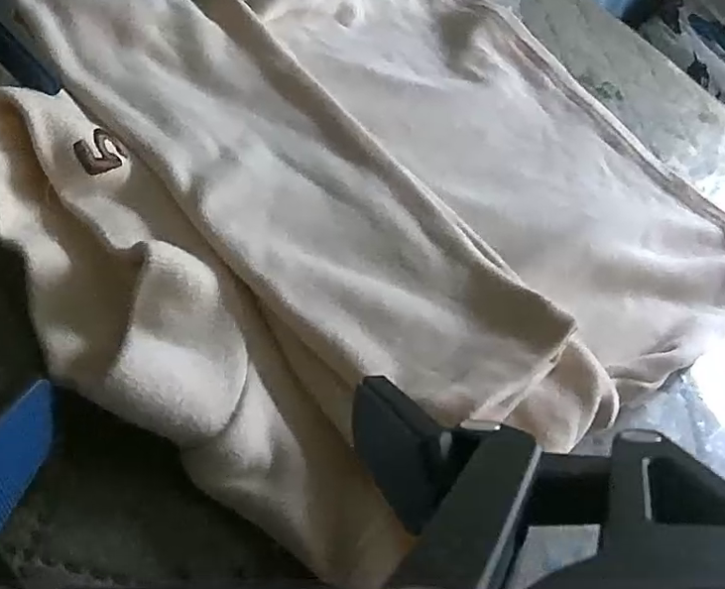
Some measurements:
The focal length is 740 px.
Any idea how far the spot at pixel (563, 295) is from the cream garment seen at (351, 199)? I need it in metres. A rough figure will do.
Close to 0.09 m.
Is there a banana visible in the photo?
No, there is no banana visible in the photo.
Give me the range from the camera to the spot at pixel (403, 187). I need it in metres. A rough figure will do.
The camera is 0.26 m from the spot at pixel (403, 187).
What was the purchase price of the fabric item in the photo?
The photo cannot show that.
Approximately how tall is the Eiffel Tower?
About 330 metres.
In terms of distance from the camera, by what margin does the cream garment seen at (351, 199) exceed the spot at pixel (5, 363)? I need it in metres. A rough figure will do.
Depth difference is 0.07 m.
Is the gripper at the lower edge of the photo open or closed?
The gripper appears to be open, with its dark jaws apart.
